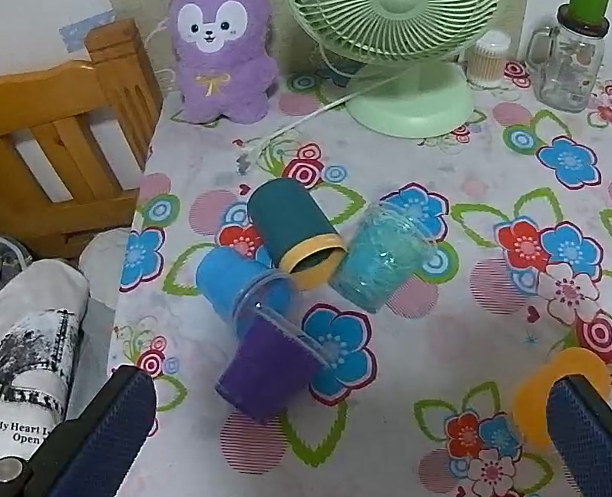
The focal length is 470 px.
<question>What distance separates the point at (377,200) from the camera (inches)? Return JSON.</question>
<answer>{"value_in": 20.4}</answer>
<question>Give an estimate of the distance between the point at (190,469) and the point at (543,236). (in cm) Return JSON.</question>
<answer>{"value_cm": 42.0}</answer>
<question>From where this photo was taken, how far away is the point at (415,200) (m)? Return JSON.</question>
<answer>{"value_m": 0.509}</answer>
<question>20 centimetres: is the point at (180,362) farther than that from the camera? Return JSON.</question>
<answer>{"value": true}</answer>
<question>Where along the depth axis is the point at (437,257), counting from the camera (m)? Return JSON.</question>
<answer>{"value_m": 0.465}</answer>
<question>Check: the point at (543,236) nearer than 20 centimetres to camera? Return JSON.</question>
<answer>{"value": false}</answer>
